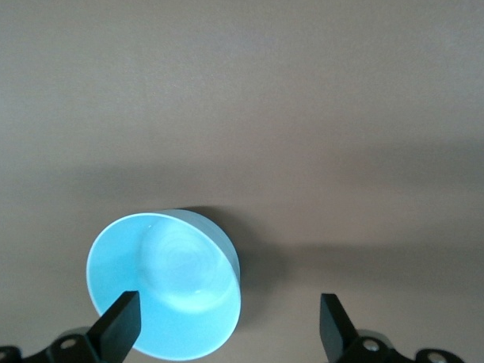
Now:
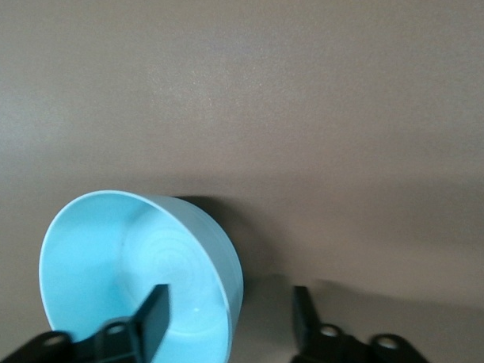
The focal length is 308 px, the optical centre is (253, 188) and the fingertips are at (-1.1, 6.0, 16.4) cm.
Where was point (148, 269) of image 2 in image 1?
[163, 264]
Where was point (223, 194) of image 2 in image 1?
[219, 204]
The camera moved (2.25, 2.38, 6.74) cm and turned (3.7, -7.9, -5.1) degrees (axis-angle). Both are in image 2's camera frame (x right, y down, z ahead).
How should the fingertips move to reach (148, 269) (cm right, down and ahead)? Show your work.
Same point in image 1: (163, 264)
Lens distortion: small
Without the rotation = (163, 264) rotated by (-3.7, 7.9, 5.1) degrees = (199, 276)
Disparity in x = 199 − 148 = 51 px
Pixels from centre = 199 − 253 = -54 px
Depth = (focal length × move right − pixels from centre × move ahead) / disparity = (308 × 2.25 − (-54) × 6.74) / 51 = (693 − (-363.96)) / 51 = 1056.96 / 51 = 20.7 cm
Right of the camera = (x − centre x) × depth / focal length = (148 − 253) × 20.7 / 308 = -7.1 cm
Down from the camera = (y − centre y) × depth / focal length = (269 − 188) × 20.7 / 308 = 5.4 cm
From the fingertips = (right, down, depth) − fingertips = (-7.1, 5.4, 20.7) − (-1.1, 6.0, 16.4) = (-6.0, -0.6, 4.3) cm
Would the fingertips close on that exact spot? no
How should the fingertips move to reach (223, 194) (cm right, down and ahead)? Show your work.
Same point in image 1: (219, 204)
Lens distortion: small
Without the rotation = (219, 204) rotated by (-3.7, 7.9, 5.1) degrees = (259, 223)
Disparity in x = 259 − 223 = 36 px
Pixels from centre = 259 − 253 = 6 px
Depth = (focal length × move right − pixels from centre × move ahead) / disparity = (308 × 2.25 − 6 × 6.74) / 36 = (693 − 40.44) / 36 = 652.56 / 36 = 18.1 cm
Right of the camera = (x − centre x) × depth / focal length = (223 − 253) × 18.1 / 308 = -1.8 cm
Down from the camera = (y − centre y) × depth / focal length = (194 − 188) × 18.1 / 308 = 0.4 cm
From the fingertips = (right, down, depth) − fingertips = (-1.8, 0.4, 18.1) − (-1.1, 6.0, 16.4) = (-0.7, -5.6, 1.7) cm
Would the fingertips close on that exact spot? no
